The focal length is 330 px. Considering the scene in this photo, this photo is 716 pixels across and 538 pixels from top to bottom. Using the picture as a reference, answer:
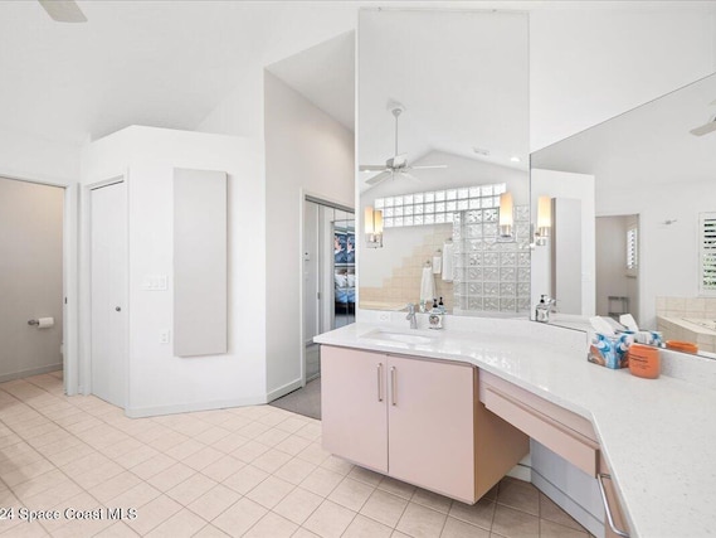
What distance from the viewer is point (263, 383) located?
9.89ft

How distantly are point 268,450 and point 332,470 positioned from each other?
1.72ft

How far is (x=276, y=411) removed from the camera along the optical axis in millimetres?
2887

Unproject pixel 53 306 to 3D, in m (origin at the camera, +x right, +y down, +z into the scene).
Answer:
(-3.67, 0.46, 4.10)

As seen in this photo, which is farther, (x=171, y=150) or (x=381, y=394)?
(x=171, y=150)

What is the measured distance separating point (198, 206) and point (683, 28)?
315 centimetres

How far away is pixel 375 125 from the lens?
7.88 feet

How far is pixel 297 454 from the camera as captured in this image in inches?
87.5

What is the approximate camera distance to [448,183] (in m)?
2.14

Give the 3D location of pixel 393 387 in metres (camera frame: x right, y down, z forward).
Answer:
(0.19, 0.61, 1.69)

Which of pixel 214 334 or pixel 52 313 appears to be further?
pixel 52 313

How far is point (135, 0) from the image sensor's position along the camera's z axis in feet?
8.14

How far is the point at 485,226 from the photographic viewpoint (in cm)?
203

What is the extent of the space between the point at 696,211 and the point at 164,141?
3.47 m

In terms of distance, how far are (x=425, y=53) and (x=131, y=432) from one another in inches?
138

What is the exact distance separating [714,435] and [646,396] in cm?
25

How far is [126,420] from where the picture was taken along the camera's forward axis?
2783 millimetres

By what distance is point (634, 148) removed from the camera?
135 cm

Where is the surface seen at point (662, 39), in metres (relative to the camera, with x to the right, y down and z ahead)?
(1.31, -0.98, 1.36)

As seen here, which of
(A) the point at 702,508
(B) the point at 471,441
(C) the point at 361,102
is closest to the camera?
(A) the point at 702,508

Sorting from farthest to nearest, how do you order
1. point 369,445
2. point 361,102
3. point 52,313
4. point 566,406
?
1. point 52,313
2. point 361,102
3. point 369,445
4. point 566,406

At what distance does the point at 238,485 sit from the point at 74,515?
786 millimetres
